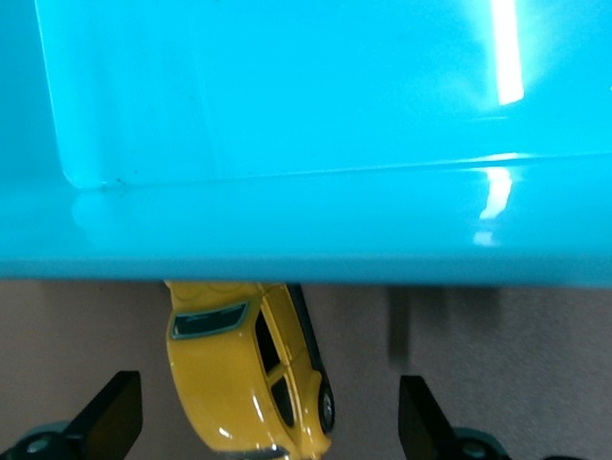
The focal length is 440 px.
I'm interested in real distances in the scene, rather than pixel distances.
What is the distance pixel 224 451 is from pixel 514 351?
10.6 cm

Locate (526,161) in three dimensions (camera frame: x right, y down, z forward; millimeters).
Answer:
(69, -21, 138)

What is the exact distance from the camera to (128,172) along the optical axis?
178mm

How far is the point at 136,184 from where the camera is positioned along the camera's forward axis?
17.8 cm

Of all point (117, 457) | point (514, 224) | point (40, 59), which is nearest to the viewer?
point (514, 224)

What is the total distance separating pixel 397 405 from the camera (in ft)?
0.548

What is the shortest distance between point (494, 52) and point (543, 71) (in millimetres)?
15

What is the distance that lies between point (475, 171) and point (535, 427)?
0.093m

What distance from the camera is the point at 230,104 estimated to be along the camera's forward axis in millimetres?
162

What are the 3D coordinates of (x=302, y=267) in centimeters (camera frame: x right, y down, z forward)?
(-0.1, 0.6, 7.1)

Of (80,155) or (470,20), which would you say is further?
(80,155)

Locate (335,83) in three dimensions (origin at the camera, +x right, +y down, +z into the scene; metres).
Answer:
(0.010, -0.050, 0.150)

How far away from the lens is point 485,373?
0.155 meters

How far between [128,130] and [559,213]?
15.4 centimetres

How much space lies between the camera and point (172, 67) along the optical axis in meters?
0.166

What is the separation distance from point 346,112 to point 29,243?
0.338ft

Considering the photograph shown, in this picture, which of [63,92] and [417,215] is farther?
[63,92]

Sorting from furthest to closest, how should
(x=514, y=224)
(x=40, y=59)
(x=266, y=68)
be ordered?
(x=40, y=59)
(x=266, y=68)
(x=514, y=224)

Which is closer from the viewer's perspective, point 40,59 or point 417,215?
point 417,215

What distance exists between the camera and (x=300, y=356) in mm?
161

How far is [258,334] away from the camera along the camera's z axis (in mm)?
149

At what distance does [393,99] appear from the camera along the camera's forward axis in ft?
0.479

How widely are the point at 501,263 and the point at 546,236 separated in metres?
0.017
